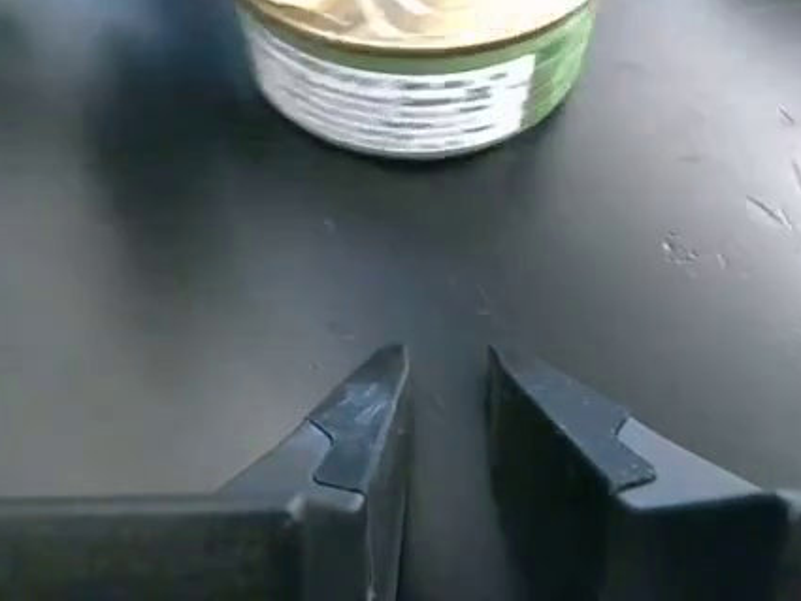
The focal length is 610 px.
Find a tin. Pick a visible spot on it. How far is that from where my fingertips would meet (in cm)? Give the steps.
Where the fingertips would meet: pixel (453, 368), depth: about 10.9 cm
Tin: pixel (425, 17), depth: about 11.6 cm
Ahead = object depth - fingertip depth = 11.6 - 10.9 = 0.7 cm
Right of the fingertips: about -0.5 cm
Down from the fingertips: about -6.6 cm
Straight-line distance = sqrt(ahead^2 + right^2 + down^2) = sqrt(0.7^2 + (-0.5)^2 + (-6.6)^2) = 6.7 cm
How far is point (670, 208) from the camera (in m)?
0.128
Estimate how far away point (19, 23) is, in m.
0.162
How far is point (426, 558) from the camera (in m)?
0.096
